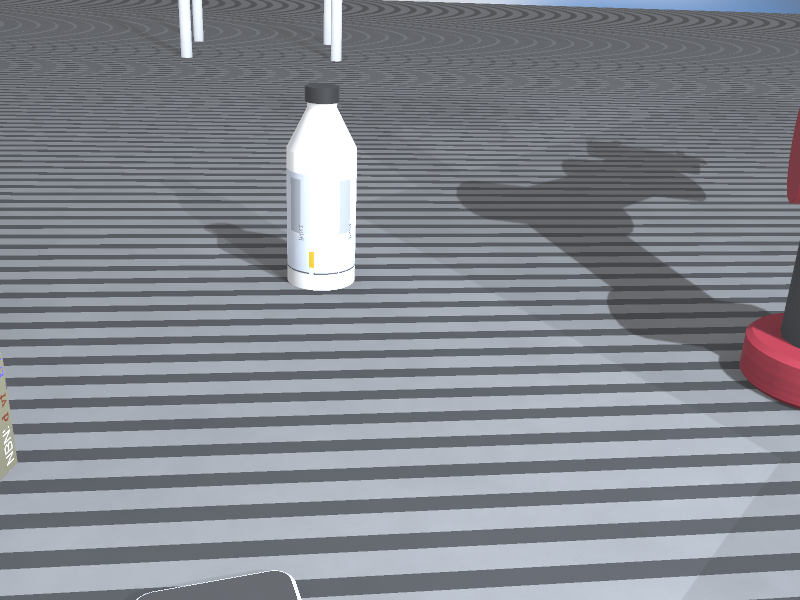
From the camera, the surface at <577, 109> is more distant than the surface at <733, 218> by 27 inches.
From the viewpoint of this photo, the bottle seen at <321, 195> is 30 inches away.
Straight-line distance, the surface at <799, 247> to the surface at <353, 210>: 14 inches.
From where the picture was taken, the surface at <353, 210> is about 31 inches away.
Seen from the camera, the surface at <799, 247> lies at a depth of 25 inches.
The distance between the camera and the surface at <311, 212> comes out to 30 inches.
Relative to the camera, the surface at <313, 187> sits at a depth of 30 inches.
